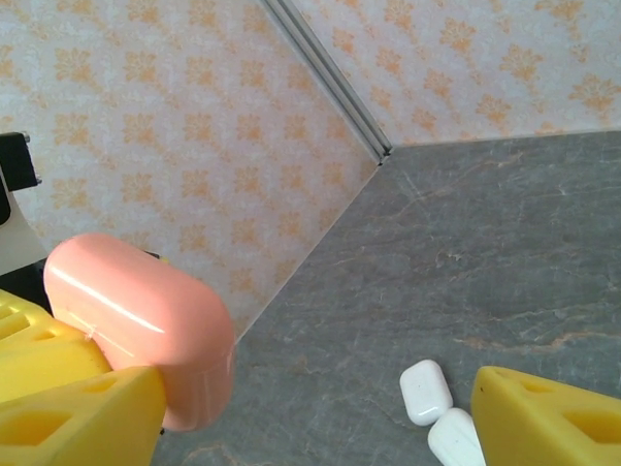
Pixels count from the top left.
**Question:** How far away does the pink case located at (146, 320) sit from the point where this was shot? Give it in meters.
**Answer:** Around 0.091 m

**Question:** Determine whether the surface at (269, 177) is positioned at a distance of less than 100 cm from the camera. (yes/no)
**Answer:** Yes

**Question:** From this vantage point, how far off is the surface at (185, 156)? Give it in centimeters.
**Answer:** Around 69.1 cm

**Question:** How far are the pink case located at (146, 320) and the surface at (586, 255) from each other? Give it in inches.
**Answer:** Around 16.7 in

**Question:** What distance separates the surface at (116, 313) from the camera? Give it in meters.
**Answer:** Around 0.096 m

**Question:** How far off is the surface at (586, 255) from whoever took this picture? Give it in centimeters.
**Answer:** Around 38.5 cm

